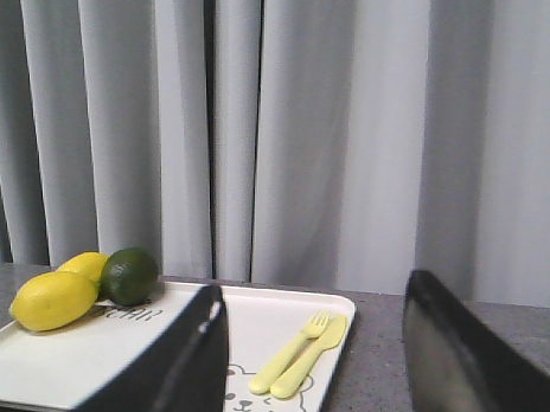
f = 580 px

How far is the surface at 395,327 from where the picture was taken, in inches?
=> 26
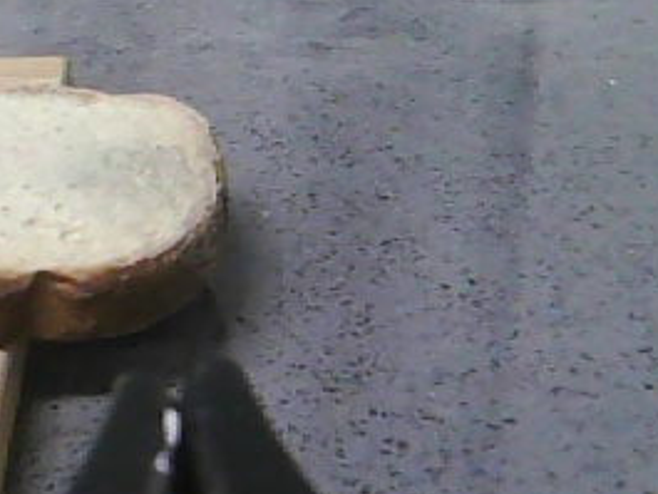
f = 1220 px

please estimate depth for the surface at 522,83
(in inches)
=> 17
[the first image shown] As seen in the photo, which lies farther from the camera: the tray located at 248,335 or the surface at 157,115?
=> surface at 157,115
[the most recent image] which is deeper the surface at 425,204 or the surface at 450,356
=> surface at 425,204
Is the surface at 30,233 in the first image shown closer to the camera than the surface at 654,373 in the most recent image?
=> Nope
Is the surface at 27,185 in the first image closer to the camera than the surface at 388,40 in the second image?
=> Nope
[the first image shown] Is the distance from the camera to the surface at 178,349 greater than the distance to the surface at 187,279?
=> Nope
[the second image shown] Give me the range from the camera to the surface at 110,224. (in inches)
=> 11
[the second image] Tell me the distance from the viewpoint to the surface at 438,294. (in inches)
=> 12
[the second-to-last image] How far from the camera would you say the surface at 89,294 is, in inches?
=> 27
